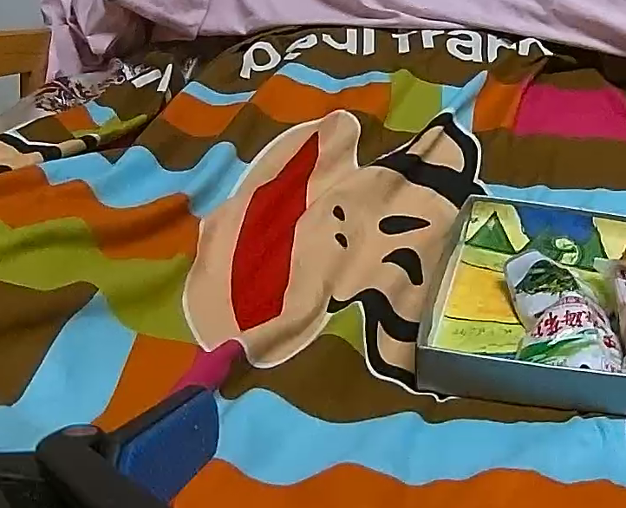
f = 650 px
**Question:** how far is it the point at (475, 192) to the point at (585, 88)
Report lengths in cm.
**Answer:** 22

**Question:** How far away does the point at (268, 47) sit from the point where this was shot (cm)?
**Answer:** 77

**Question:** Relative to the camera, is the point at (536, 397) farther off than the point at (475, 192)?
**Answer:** no

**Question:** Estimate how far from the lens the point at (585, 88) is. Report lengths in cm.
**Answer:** 69

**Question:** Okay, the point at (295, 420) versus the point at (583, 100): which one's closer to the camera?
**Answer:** point at (295, 420)

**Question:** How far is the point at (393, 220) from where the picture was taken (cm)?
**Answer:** 57

